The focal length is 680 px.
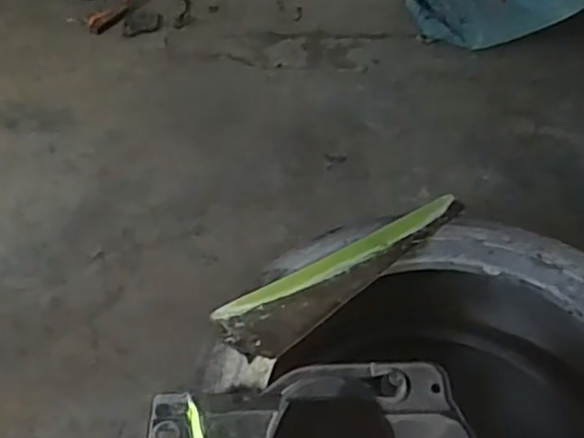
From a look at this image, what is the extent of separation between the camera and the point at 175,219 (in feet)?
3.855

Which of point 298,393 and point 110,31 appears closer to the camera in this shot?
point 298,393

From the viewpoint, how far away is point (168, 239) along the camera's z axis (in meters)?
1.152

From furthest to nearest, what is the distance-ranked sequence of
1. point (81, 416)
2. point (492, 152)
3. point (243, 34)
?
point (243, 34) → point (492, 152) → point (81, 416)

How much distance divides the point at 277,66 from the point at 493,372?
83.1 cm

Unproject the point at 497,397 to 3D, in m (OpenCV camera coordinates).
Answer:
(0.277, 0.241, 0.929)

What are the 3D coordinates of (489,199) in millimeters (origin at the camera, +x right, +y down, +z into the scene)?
(347, -34, 1207)

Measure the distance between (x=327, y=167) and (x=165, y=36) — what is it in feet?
1.888

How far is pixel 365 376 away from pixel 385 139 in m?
0.705

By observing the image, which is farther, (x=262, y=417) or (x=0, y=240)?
(x=0, y=240)

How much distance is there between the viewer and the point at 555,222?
1145 mm

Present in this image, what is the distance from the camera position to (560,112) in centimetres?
136.2

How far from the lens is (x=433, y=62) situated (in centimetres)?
146.3

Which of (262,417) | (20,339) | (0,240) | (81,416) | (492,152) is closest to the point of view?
(262,417)

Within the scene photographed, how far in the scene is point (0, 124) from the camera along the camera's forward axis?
4.401 feet

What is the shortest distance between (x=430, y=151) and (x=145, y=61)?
66.3 centimetres

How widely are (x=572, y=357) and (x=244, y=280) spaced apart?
47.3 centimetres

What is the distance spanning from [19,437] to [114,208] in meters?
0.434

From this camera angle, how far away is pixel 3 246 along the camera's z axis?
1.119 metres

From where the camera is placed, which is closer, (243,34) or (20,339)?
(20,339)

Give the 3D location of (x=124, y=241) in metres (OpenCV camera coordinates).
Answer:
(-0.283, 0.038, 1.152)

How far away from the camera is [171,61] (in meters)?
1.501

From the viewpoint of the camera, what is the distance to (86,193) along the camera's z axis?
120.7 cm
